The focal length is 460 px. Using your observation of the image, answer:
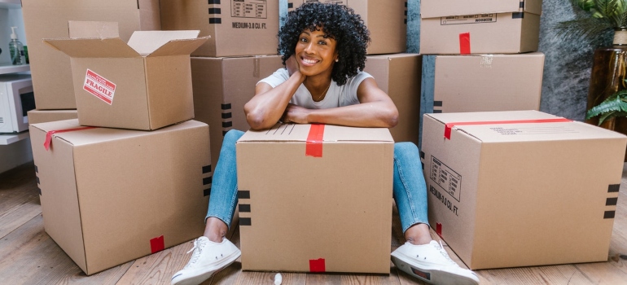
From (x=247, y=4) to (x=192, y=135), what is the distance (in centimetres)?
80

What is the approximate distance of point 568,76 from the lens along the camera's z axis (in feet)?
7.77

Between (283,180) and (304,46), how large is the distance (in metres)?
0.51

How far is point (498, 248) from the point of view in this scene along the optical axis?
1.35 metres

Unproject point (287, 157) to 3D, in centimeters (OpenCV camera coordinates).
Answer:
(-7, 4, 125)

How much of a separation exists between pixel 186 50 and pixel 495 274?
3.95 ft

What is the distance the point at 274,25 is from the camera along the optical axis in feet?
7.20

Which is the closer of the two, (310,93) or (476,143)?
(476,143)

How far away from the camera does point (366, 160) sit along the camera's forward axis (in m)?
1.24

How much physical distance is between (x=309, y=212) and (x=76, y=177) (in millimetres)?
657

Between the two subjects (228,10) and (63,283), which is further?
(228,10)

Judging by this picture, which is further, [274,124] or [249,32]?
[249,32]

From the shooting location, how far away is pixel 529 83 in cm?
181

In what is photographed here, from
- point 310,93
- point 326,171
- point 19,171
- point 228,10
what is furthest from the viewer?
point 19,171

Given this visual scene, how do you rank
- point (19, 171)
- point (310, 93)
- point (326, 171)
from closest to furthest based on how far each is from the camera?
point (326, 171)
point (310, 93)
point (19, 171)

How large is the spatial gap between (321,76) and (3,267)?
1188 millimetres

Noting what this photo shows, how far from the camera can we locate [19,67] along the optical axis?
214 cm

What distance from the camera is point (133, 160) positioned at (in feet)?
4.55

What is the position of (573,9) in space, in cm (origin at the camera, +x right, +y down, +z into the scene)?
(130, -67, 229)

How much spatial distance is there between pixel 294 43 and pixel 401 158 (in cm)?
58

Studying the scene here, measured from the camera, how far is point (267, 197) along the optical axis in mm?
1288

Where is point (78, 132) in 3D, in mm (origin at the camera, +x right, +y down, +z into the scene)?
(-728, -32, 1417)

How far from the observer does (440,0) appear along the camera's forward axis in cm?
195
